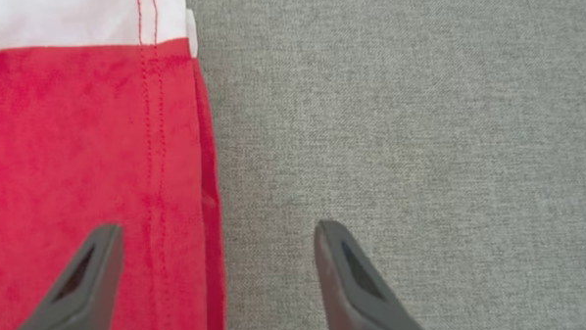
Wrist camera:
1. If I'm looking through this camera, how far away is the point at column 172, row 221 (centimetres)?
13.2 cm
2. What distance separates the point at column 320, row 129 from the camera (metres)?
0.171 m
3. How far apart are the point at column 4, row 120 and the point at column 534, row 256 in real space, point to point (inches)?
7.0 in
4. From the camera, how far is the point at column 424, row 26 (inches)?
7.5 in
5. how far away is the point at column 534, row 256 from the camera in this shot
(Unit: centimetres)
17.0 cm
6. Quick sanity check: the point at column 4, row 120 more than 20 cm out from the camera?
no
